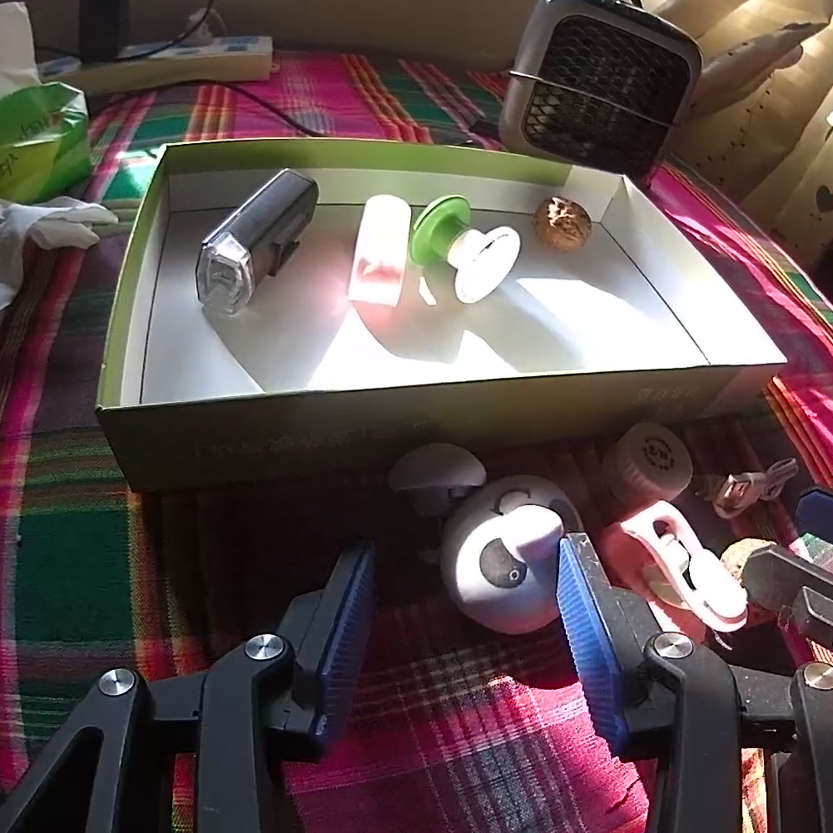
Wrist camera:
Question: To bring the white round gadget at [508, 567] to the pale tube at [379, 251], is the motion to the right or to the left in the image?
A) left B) right
Answer: A

Question: Is the width of the pale tube at [379, 251] greater than 33 millimeters?
A) Yes B) No
Answer: B

Question: To be at the small grey fan at [604, 85], must the cream round cap at [650, 468] go farther from the camera or closer to it?
A) farther B) closer
Answer: A

Question: As the image shows it, is the white round gadget at [508, 567] left or right of the pink clip at [675, 567]?
A) right B) left
Answer: B

Question: Seen from the camera, does the power strip at [192, 60] have to move closer or farther to get over to the pale tube at [379, 251]?
A) farther B) closer
Answer: B

